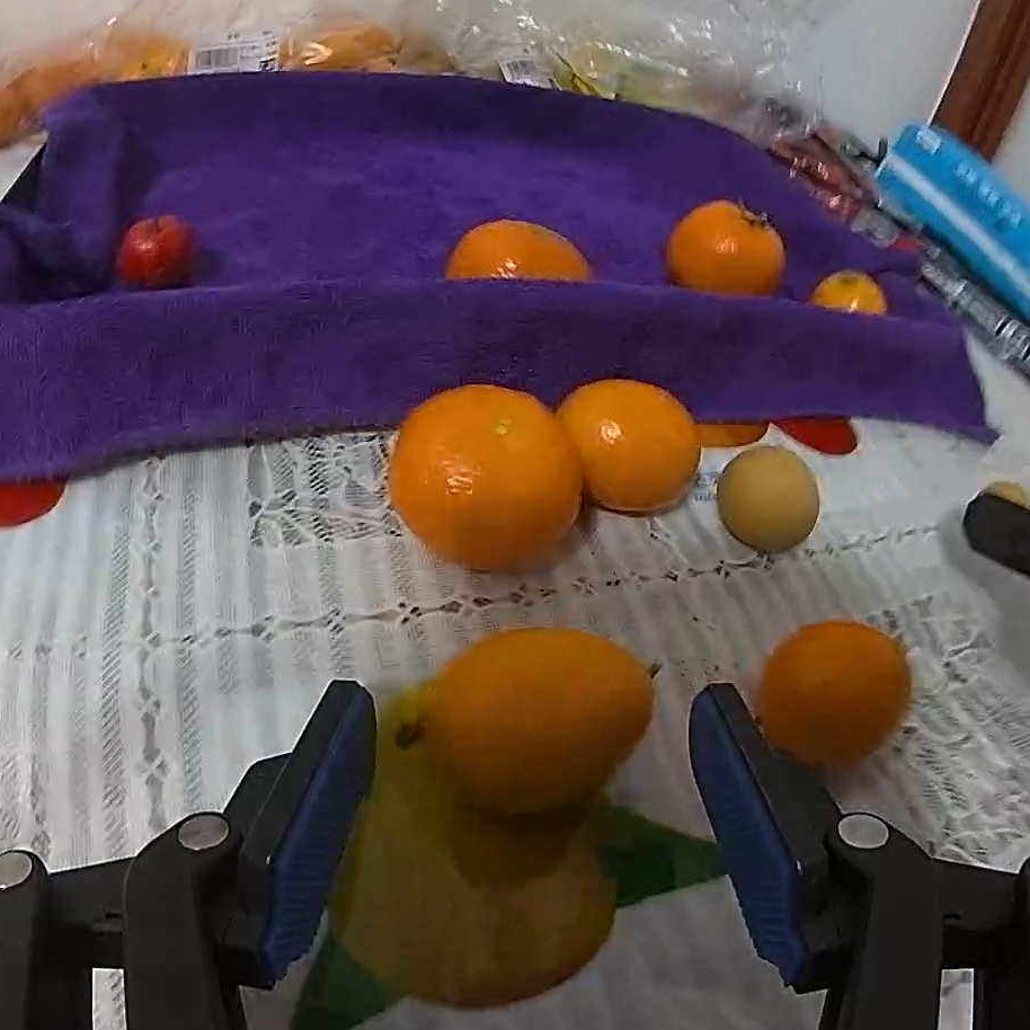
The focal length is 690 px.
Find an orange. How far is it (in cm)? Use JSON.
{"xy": [485, 473], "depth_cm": 13.3}
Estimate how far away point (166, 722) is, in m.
0.112
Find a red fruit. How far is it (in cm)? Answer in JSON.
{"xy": [159, 245], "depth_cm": 17.3}
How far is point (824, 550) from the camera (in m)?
0.183
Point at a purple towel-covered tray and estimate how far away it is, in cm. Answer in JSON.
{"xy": [328, 198], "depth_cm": 24.1}
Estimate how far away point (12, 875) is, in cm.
5.7
